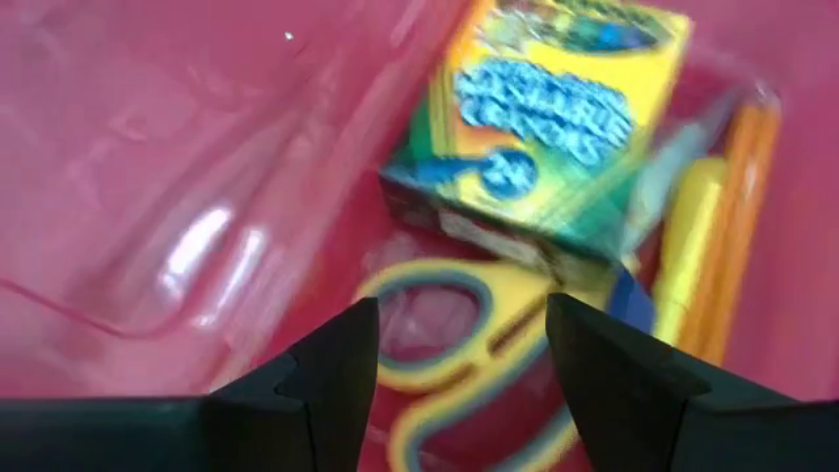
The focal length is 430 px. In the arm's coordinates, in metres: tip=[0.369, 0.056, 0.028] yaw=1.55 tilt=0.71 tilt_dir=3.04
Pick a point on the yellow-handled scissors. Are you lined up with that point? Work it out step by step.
Yellow-handled scissors: at (439, 344)
Spot straight below the gripper: (449, 331)
Gap right in the picture ≈ -0.003 m
Gap up in the picture ≈ -0.004 m
Picture right, in the arm's axes = (cos(yaw), sin(yaw)) = (cos(1.55), sin(1.55)) = (0.021, 1.000)
Picture up, in the arm's axes = (-sin(yaw), cos(yaw)) = (-1.000, 0.021)
Move = gap right × picture right + gap up × picture up = -0.003 × (0.021, 1.000) + (-0.004) × (-1.000, 0.021) = (0.004, -0.003) m
New position = tip + move = (0.369, 0.056) + (0.004, -0.003) = (0.373, 0.053) m
Distance to move = √(0.004² + (-0.003)²) = 0.005 m
Lined up (within 0.02 m)? 0.005 < 0.02, so yes
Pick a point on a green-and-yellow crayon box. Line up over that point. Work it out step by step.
Green-and-yellow crayon box: at (551, 118)
Spot straight below the gripper: (449, 331)
Gap right in the picture ≈ 0.029 m
Gap up in the picture ≈ 0.059 m
Picture right, in the arm's axes = (cos(yaw), sin(yaw)) = (cos(1.55), sin(1.55)) = (0.021, 1.000)
Picture up, in the arm's axes = (-sin(yaw), cos(yaw)) = (-1.000, 0.021)
Move = gap right × picture right + gap up × picture up = 0.029 × (0.021, 1.000) + 0.059 × (-1.000, 0.021) = (-0.058, 0.030) m
New position = tip + move = (0.369, 0.056) + (-0.058, 0.030) = (0.311, 0.086) m
Distance to move = √((-0.058)² + 0.030²) = 0.065 m
Lined up before the move (within 0.02 m)? 0.065 ≥ 0.02, so no
